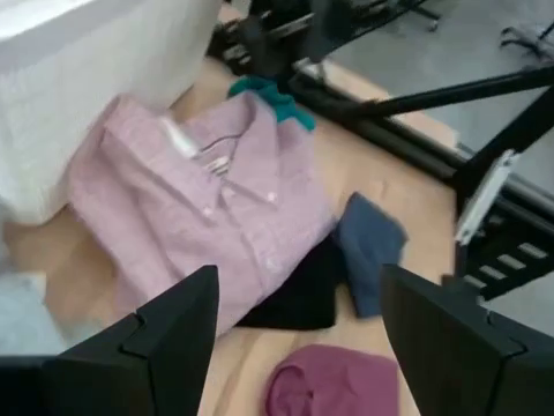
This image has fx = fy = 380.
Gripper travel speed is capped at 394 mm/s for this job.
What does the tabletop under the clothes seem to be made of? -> Light-coloured wood
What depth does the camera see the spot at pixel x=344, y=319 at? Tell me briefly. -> Maybe 41.6 centimetres.
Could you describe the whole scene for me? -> A pink button-up shirt lies crumpled on a light wooden surface, with smaller teal, black, dark blue and maroon fabric pieces around it. A white container stands at the upper left, and black metal framework runs along the right. Two dark gripper fingers reach in from the bottom, and a grey floor shows in the background.
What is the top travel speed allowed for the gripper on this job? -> 394 mm/s
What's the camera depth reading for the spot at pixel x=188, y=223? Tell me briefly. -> 32.2 centimetres.
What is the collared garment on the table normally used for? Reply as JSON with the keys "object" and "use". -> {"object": "shirt", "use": "worn as clothing on the upper body"}
